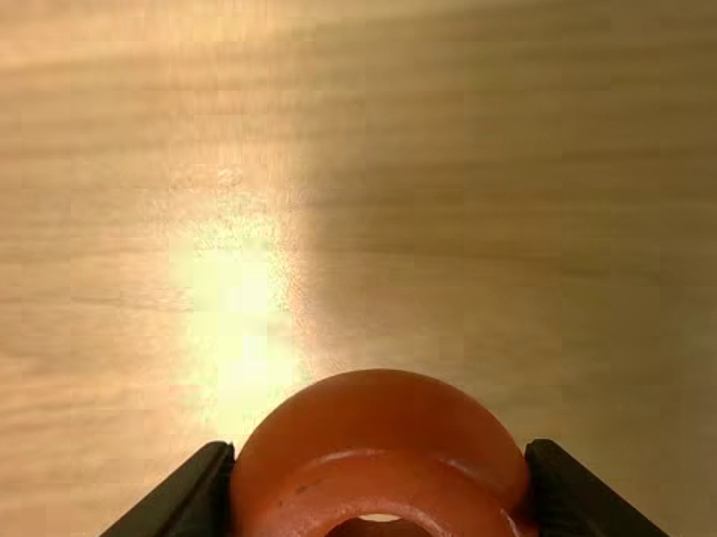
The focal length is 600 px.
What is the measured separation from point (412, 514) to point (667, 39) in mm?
121

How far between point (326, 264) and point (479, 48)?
63mm

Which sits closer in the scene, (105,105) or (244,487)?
(244,487)

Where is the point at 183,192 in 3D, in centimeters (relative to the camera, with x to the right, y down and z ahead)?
(-4.3, -1.9, 14.7)

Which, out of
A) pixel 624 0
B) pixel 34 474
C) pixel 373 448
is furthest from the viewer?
pixel 34 474

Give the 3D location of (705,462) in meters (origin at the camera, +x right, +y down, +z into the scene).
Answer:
(0.096, 0.054, 0.163)

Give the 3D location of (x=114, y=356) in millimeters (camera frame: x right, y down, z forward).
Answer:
(-64, 23, 159)

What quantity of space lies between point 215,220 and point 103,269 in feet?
0.10

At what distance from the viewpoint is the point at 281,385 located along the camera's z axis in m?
0.16

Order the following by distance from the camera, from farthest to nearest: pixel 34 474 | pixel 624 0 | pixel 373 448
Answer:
pixel 34 474 → pixel 624 0 → pixel 373 448

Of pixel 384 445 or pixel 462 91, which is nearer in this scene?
pixel 384 445

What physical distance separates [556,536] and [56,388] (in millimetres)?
143

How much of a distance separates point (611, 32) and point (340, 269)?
0.276 feet

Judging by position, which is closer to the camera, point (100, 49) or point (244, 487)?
point (244, 487)

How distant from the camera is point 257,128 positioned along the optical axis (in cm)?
14.2

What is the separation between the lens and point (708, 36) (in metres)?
0.13

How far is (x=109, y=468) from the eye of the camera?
168 millimetres

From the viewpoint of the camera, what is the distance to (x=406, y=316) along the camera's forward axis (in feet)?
0.50

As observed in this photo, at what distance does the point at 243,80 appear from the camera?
13.9 cm

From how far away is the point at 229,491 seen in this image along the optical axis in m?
0.07

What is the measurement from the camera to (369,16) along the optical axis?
5.29 inches

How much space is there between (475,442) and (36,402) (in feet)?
0.44

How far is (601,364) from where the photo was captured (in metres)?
0.16
